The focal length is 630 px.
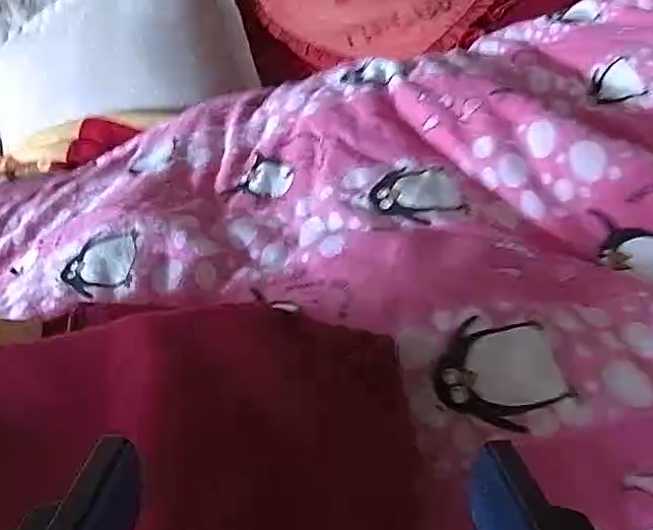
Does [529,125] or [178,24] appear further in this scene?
[178,24]

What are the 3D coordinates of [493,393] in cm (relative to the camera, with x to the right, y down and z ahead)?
(6.1, 4.7, 22.0)

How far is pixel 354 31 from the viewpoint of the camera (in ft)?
2.227

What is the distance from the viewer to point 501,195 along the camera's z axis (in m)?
0.324

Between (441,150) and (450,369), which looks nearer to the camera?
(450,369)

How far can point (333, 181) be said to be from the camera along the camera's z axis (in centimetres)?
35.4

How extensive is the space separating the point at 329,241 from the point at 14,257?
276mm

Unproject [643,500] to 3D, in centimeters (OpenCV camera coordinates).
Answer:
(10.4, 7.6, 17.5)

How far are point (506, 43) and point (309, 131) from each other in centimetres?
21.7

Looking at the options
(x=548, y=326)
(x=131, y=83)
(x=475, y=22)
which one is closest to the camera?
(x=548, y=326)

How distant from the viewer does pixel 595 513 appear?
17.7cm

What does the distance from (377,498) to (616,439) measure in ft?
0.278

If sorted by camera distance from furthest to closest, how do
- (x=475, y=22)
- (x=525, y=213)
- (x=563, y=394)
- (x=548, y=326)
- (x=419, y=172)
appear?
(x=475, y=22), (x=419, y=172), (x=525, y=213), (x=548, y=326), (x=563, y=394)

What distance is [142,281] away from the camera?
12.83 inches

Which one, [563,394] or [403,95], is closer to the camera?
[563,394]

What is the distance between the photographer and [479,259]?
0.274 meters

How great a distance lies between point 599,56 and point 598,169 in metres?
0.173

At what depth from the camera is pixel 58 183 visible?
52.0 centimetres

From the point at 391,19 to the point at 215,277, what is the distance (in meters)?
0.448

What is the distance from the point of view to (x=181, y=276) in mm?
327

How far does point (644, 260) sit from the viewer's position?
0.881 feet

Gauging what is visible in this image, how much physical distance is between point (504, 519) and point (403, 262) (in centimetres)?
19.4

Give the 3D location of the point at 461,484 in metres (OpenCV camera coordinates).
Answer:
(0.048, 0.077, 0.206)
